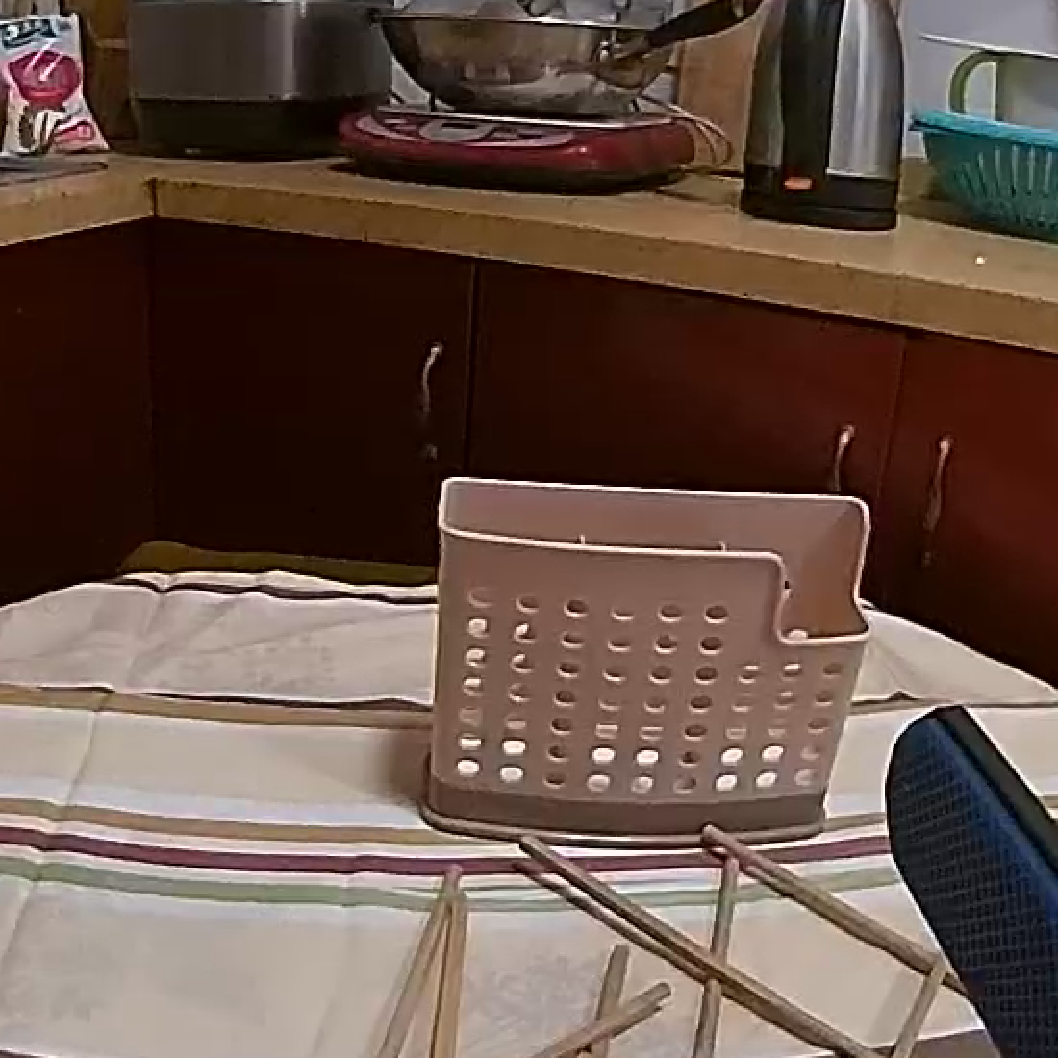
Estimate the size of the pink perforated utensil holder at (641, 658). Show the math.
Actual size ≈ 15.3 cm
Edge pixels: (640, 836), (656, 490)
Size in pixels = √((656 - 640)² + (836 - 490)²) = 346 px
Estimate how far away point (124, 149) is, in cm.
135.7
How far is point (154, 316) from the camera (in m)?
1.19
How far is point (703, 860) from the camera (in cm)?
47.5
